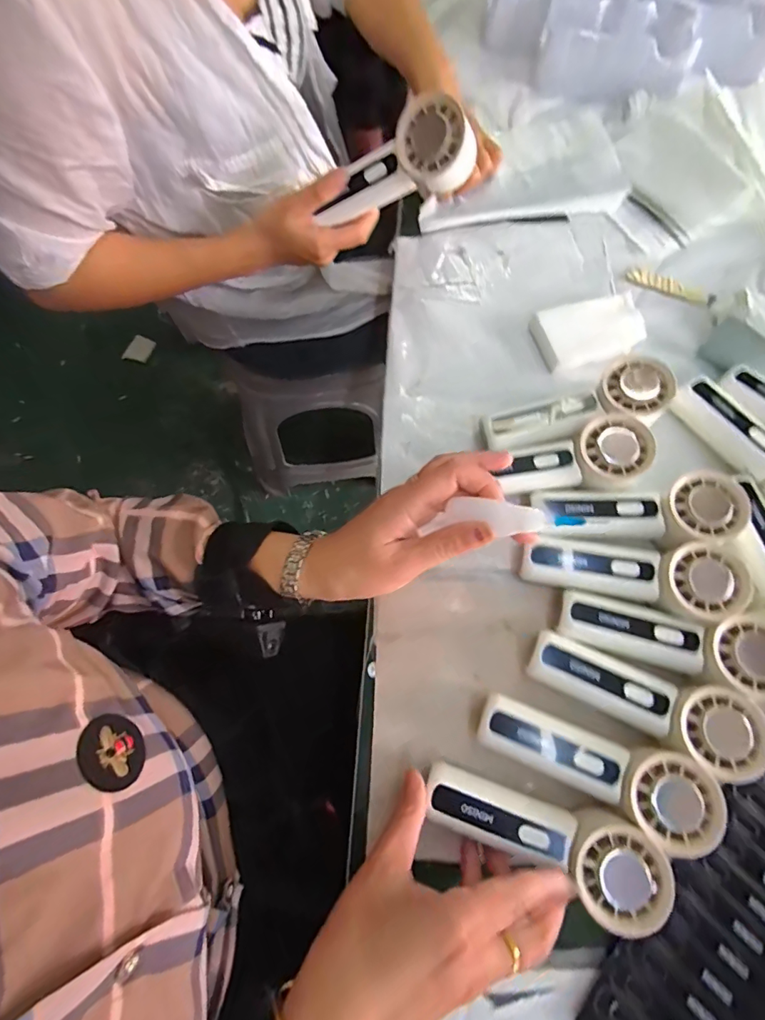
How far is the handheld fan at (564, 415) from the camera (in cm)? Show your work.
Endpoints: (481, 422), (677, 384)
True span ≈ 17.2 cm
Span in the image = √((677 − 481)² + (422 − 384)²) = 200 px
Focal length ≈ 470 px
Depth = focal length × true span ÷ span in the image = 470 × 17.2 ÷ 200 = 40.4 cm
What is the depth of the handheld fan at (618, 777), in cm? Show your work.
Endpoints: (491, 695), (725, 834)
True span ≈ 19.3 cm
Span in the image = √((725 − 491)² + (834 − 695)²) = 272 px
Depth = focal length × true span ÷ span in the image = 470 × 19.3 ÷ 272 = 33.3 cm
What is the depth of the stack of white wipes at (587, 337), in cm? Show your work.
Endpoints: (537, 347), (643, 317)
True span ≈ 10.6 cm
Span in the image = √((643 − 537)² + (347 − 317)²) = 110 px
Depth = focal length × true span ÷ span in the image = 470 × 10.6 ÷ 110 = 45.3 cm
